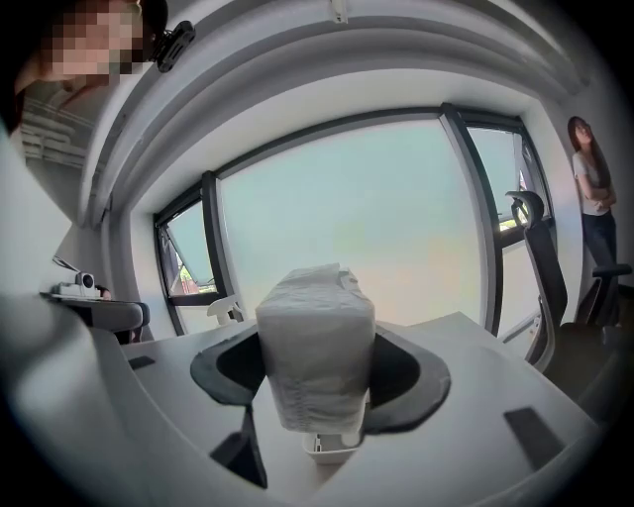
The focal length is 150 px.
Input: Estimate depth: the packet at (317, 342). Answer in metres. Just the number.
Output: 0.071
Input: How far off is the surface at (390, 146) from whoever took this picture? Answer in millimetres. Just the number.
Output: 727
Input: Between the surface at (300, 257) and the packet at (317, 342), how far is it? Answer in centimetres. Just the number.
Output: 80.8
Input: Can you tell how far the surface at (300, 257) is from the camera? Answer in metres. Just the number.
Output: 0.874
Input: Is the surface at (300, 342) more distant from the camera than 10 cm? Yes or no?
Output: no
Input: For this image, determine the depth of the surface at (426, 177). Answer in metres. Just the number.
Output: 0.695
